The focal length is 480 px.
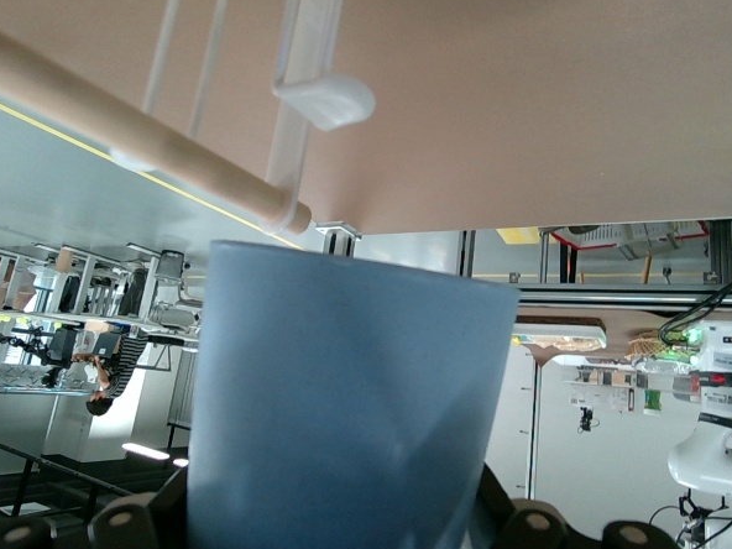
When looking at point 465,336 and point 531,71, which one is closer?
point 465,336

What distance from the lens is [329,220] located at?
0.737 m

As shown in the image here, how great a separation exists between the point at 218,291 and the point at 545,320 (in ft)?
4.208

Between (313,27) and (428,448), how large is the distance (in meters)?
0.134

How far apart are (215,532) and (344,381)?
0.202ft

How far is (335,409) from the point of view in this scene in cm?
12.8

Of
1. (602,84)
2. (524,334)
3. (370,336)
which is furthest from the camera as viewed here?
(524,334)

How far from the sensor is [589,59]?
1.059 feet

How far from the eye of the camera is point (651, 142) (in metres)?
0.412

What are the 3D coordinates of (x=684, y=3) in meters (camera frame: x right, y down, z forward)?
(0.181, -0.154, 0.269)

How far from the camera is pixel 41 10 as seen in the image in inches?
13.55

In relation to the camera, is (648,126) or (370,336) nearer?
(370,336)

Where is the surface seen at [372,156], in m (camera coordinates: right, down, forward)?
(0.007, -0.124, 0.505)

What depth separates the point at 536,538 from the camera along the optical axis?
0.327ft

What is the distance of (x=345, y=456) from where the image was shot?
0.427 ft

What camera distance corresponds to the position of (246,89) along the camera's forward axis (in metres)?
0.410

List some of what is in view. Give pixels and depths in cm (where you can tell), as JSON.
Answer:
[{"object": "clear peg", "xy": [327, 98]}, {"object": "cup", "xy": [344, 407], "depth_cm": 12.7}]

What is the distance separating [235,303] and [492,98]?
31.6cm
